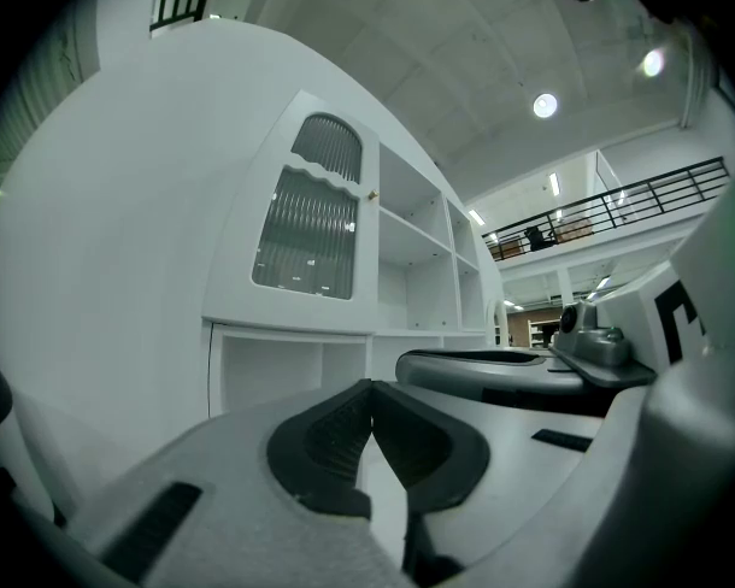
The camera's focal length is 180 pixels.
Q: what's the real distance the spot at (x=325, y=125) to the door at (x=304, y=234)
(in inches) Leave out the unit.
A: 13.7
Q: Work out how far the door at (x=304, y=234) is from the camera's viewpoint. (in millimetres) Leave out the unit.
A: 314
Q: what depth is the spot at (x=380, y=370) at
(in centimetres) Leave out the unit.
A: 65.1
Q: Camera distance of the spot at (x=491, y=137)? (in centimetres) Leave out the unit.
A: 332.1
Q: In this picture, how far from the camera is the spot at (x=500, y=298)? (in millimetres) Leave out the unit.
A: 1955
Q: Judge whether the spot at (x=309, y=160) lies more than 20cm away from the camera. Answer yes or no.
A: Yes
